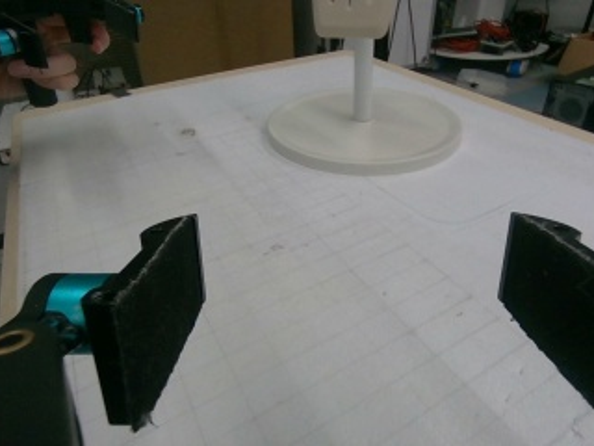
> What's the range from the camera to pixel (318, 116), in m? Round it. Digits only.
0.45
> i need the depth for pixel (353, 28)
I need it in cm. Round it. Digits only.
38
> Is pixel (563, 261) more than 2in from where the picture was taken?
yes
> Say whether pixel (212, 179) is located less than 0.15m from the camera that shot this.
no
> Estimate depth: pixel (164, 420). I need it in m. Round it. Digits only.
0.19
